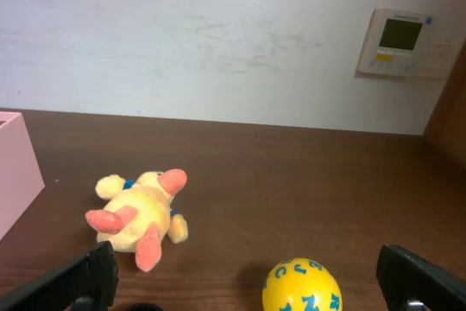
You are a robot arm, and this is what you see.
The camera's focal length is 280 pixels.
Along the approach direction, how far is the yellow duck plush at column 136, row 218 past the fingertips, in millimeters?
143 mm
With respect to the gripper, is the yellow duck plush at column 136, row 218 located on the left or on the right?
Left
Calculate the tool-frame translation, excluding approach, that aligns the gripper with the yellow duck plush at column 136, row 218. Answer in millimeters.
108 mm left, 94 mm down
